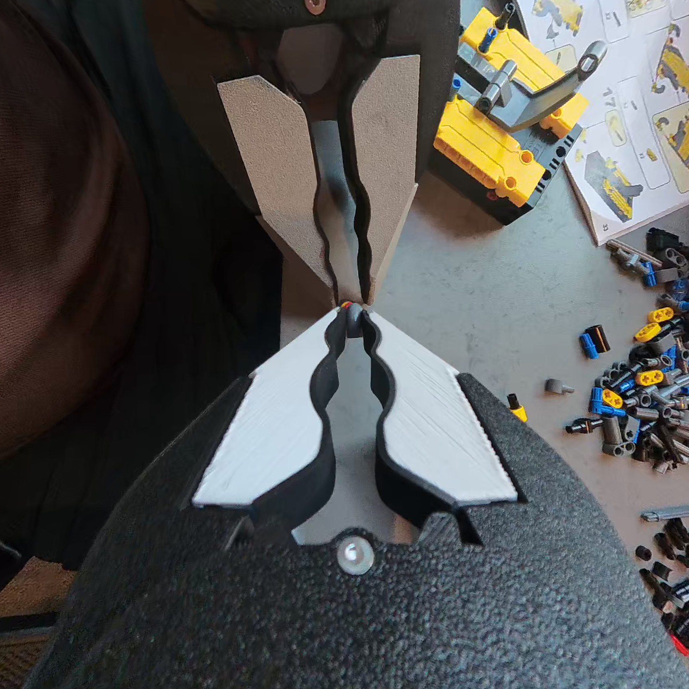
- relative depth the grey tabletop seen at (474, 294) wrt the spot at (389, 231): 1.9 inches.
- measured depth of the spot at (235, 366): 10.8 inches.
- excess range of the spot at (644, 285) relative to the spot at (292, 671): 6.4 inches.
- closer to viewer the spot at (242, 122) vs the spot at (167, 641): The spot at (167, 641).
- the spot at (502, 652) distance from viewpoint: 1.6 inches.
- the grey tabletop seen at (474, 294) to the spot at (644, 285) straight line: 4.7 inches.
